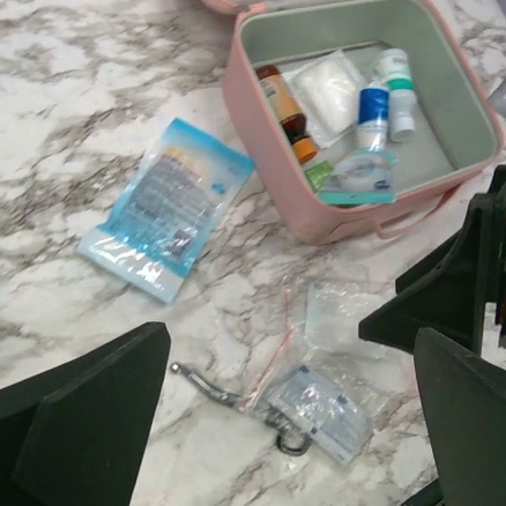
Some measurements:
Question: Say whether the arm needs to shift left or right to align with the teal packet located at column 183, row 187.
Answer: The teal packet located at column 183, row 187 is positioned to the gripper's left.

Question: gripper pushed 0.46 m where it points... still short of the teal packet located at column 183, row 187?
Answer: no

